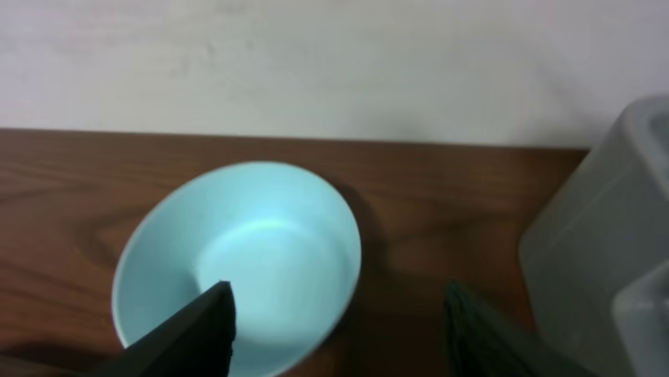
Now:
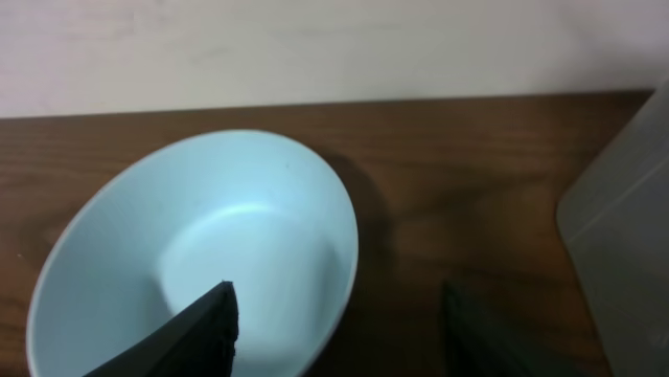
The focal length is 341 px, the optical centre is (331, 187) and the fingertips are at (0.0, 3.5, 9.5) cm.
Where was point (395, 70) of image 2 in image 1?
[396, 118]
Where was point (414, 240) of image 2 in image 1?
[404, 259]
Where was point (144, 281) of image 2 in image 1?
[186, 276]
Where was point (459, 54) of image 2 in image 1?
[449, 110]
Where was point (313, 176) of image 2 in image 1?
[327, 203]
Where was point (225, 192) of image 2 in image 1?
[254, 209]
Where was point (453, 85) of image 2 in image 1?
[443, 133]
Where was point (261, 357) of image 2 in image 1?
[279, 341]
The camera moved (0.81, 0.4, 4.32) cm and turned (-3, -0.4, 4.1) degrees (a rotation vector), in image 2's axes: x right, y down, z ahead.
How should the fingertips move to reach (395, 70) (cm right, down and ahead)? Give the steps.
Match in image 1: (396, 118)
Lens distortion: small
With the camera's turn undone = (396, 118) rotated by (3, 0.4, -4.1) degrees = (393, 94)
Disparity in y = 94 - 70 = 24 px
Pixels from centre = 94 - 187 = -93 px
Depth = (focal length · move down - pixels from centre · move ahead) / disparity = (341 · 0.4 - (-93) · 4.32) / 24 = (136.4 - (-401.76)) / 24 = 538.16 / 24 = 22.4 cm
Right of the camera = (x - centre x) · depth / focal length = (395 - 331) · 22.4 / 341 = 4.2 cm
Down from the camera = (y - centre y) · depth / focal length = (70 - 187) · 22.4 / 341 = -7.7 cm
From the fingertips = (right, down, depth) - fingertips = (4.2, -7.7, 22.4) - (0.0, 3.5, 9.5) = (4.2, -11.2, 12.9) cm
Is that point where the fingertips would close? no
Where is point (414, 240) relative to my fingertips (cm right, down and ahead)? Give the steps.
Match in image 1: (404, 259)
Lens distortion: small
With the camera's turn undone = (404, 259) rotated by (3, 0.4, -4.1) degrees = (410, 235)
Disparity in y = 235 - 240 = -5 px, too small to triangulate
Depth ≈ 16.8 cm
Right of the camera = (x - centre x) · depth / focal length = (414 - 331) · 16.8 / 341 = 4.1 cm
Down from the camera = (y - centre y) · depth / focal length = (240 - 187) · 16.8 / 341 = 2.6 cm
From the fingertips = (right, down, depth) - fingertips = (4.1, 2.6, 16.8) - (0.0, 3.5, 9.5) = (4.1, -0.9, 7.3) cm
Is that point where the fingertips would close? no
